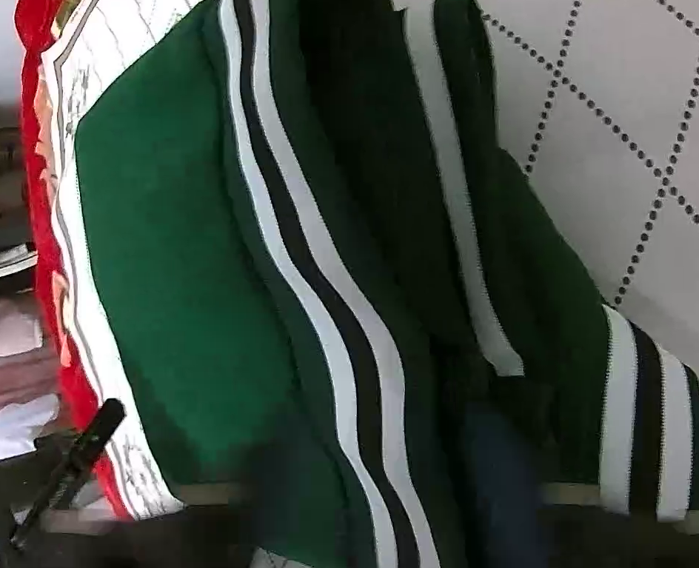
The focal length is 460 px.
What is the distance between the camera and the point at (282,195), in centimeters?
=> Roughly 11.5 centimeters from the viewpoint.
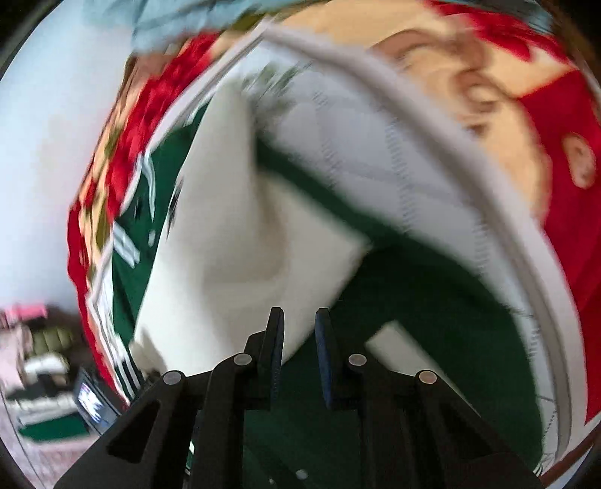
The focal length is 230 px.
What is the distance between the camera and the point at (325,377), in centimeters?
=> Roughly 7.6 centimeters from the viewpoint.
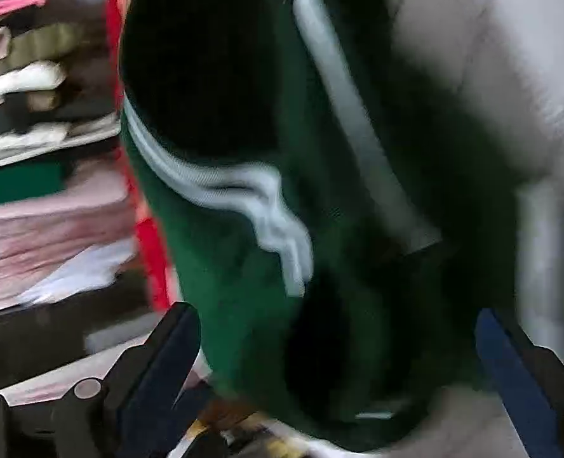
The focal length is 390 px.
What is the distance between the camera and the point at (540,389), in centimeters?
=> Roughly 6.2 centimeters from the viewpoint.
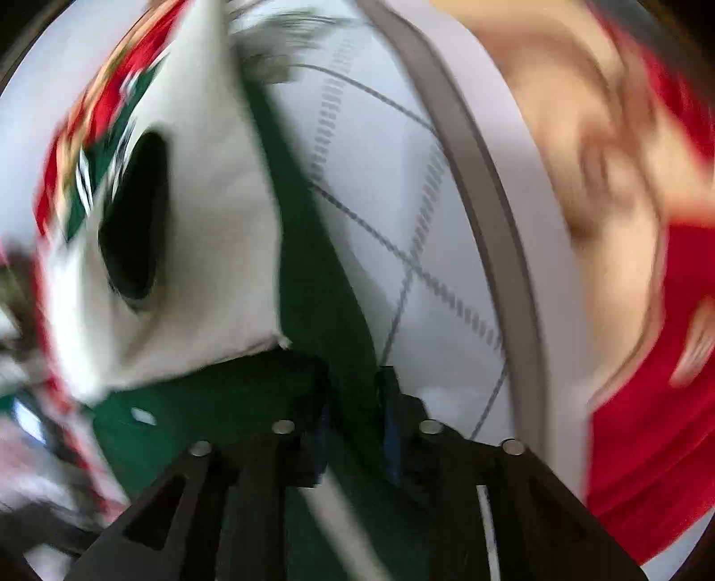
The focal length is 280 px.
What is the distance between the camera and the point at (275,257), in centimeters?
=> Roughly 11.0 centimeters from the viewpoint.
